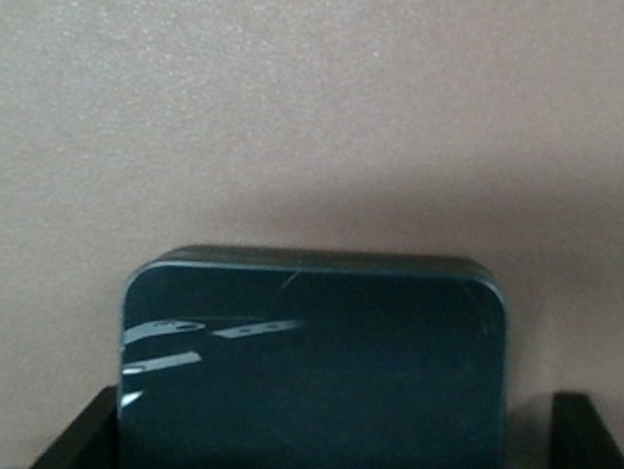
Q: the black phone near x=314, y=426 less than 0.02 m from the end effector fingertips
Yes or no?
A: No.
